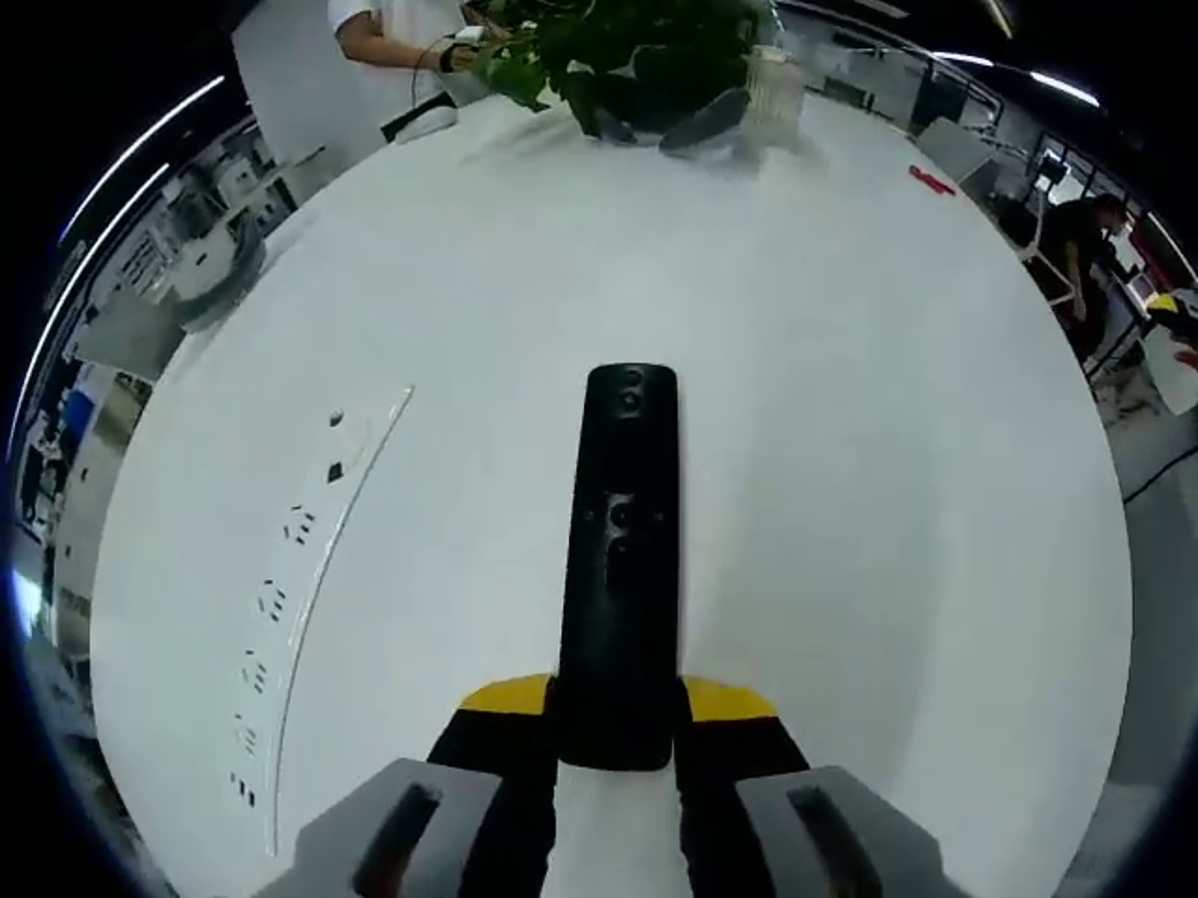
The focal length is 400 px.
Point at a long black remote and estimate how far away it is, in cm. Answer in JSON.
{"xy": [613, 700], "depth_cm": 10.3}
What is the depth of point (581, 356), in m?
0.186
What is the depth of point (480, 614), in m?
0.139
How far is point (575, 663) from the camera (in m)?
0.110
